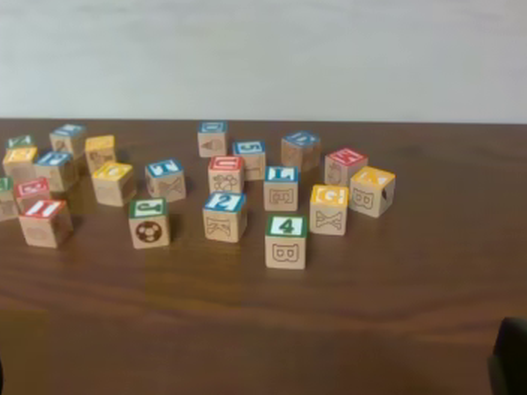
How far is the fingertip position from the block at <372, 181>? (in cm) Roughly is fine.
35 centimeters
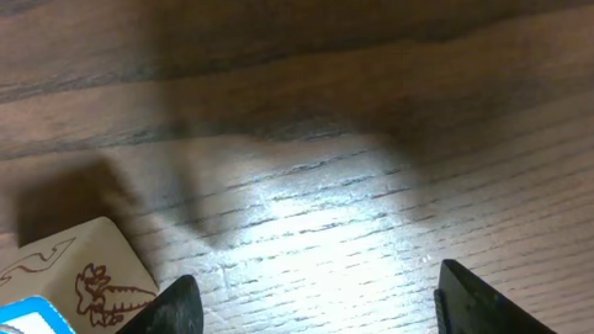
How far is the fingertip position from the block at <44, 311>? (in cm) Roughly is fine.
6 centimeters
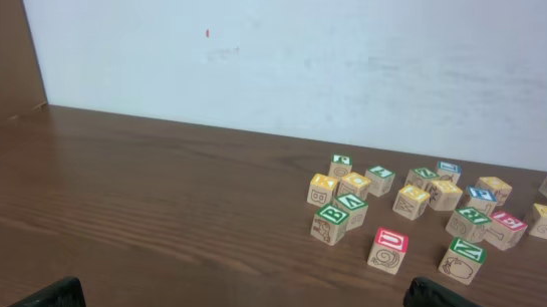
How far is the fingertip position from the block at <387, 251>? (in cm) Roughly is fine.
27 centimeters
